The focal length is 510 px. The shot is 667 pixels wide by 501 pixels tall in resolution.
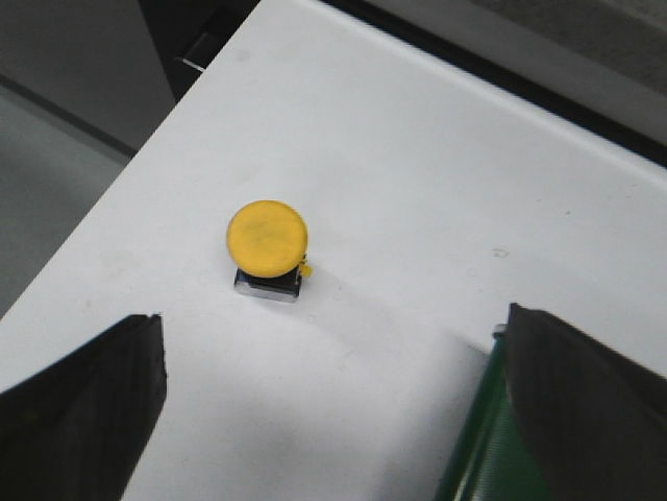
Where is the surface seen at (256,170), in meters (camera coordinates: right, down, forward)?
(-0.050, -0.037, 0.330)

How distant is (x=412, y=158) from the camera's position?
1.122ft

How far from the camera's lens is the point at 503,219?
0.330m

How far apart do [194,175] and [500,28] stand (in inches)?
8.66

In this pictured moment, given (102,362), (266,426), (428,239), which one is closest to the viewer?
(102,362)

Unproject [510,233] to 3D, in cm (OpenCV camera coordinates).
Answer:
(11.2, 0.4, 32.7)

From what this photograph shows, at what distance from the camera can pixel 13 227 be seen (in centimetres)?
107.2

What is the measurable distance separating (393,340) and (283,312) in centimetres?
6.6

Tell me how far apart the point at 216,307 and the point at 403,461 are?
133 millimetres

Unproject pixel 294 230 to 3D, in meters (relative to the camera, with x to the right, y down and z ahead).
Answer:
(-0.019, 0.001, 0.239)

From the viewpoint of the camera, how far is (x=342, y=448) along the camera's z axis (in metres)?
0.274

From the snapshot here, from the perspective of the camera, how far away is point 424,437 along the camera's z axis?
27.7cm

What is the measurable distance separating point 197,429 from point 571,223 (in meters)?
0.258

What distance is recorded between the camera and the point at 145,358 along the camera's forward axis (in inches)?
3.82

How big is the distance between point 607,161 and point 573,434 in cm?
31.5

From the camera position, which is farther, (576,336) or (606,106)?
(606,106)

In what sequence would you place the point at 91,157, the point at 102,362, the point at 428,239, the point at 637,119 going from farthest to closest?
the point at 91,157 → the point at 637,119 → the point at 428,239 → the point at 102,362

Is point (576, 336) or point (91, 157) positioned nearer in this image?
point (576, 336)

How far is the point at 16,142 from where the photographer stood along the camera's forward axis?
1.135m

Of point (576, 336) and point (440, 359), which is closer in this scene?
point (576, 336)

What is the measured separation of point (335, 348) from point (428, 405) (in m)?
0.060

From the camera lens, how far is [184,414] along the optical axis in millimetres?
275

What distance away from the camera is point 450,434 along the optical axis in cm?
27.8
